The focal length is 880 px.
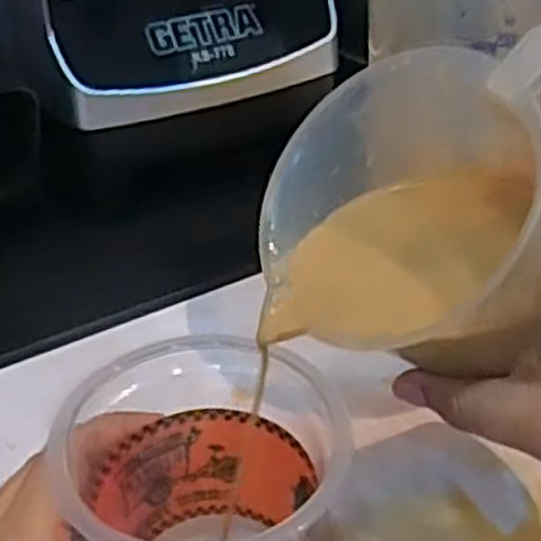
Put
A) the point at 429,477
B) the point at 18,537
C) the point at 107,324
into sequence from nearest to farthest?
the point at 18,537 → the point at 429,477 → the point at 107,324

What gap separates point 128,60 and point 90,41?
0.02 meters

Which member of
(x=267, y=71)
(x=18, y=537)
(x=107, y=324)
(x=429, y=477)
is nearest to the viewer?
(x=18, y=537)

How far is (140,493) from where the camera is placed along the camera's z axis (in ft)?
1.04

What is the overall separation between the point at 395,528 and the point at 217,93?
27.4cm

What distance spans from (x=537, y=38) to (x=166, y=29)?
0.29 meters

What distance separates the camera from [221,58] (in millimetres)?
511

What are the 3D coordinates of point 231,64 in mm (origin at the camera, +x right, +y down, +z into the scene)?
(-22, -119, 514)

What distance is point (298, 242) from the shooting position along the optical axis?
0.29m

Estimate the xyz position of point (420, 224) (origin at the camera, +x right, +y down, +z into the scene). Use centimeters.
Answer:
(5.0, -1.5, 28.9)

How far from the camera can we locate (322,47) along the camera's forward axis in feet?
1.75

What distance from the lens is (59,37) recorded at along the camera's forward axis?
472 mm

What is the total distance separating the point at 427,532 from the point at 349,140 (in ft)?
0.56

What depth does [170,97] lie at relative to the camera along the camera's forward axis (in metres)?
0.51

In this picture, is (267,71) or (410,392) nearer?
(410,392)

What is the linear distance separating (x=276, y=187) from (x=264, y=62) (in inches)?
10.22

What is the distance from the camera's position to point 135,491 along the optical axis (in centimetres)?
31.6

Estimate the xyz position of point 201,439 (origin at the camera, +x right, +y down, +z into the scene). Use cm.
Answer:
(-2.5, 6.3, 32.2)

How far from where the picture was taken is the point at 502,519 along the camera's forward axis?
36.1cm

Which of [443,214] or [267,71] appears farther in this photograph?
[267,71]

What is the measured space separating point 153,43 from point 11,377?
0.20 meters

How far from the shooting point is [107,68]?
0.48 meters

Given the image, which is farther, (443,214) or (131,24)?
(131,24)
